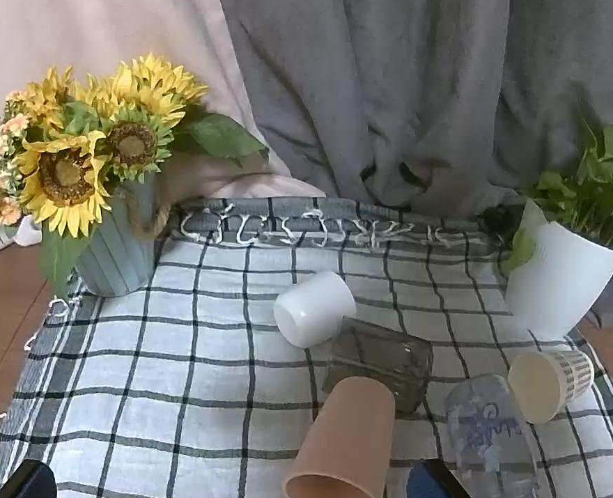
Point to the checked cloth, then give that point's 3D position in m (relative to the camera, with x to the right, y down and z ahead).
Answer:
(166, 425), at (-0.123, 0.155, 0.342)

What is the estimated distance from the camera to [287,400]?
0.38m

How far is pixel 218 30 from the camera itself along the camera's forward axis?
0.51m

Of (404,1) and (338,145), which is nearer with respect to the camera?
(404,1)

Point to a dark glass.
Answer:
(383, 359)

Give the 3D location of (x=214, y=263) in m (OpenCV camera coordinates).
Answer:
(-0.119, 0.018, 0.548)

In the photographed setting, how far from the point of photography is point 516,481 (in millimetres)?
265

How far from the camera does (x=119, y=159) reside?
337 mm

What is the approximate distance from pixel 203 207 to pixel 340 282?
0.828 ft

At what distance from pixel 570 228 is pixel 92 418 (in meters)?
0.53

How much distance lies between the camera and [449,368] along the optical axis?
43.3 cm

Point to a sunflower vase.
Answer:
(115, 248)

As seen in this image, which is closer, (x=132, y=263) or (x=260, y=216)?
(x=132, y=263)

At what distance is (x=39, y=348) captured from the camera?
0.40 meters

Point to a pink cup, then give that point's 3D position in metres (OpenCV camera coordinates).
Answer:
[343, 450], at (0.029, 0.137, 0.273)

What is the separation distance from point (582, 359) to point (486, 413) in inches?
6.86

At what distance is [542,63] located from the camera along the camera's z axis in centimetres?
46.1

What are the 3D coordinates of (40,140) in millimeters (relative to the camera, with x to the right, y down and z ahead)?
(-219, -105, 309)

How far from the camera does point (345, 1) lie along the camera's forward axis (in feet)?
1.44

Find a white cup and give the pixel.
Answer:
[313, 306]

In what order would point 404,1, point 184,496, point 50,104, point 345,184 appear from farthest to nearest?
1. point 345,184
2. point 404,1
3. point 50,104
4. point 184,496

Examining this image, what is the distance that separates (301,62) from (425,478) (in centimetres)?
46.9

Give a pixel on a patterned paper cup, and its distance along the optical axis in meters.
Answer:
(549,380), 0.357 meters
